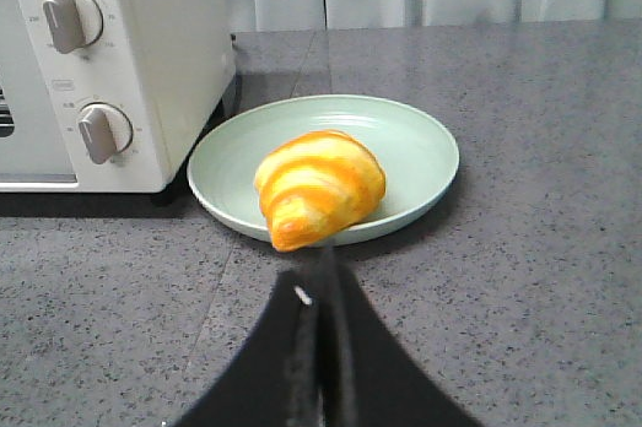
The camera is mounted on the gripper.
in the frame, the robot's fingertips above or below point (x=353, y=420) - above
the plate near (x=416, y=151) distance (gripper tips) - 36.3 cm
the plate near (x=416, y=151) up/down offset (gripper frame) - down by 9.5 cm
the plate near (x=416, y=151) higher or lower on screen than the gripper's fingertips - higher
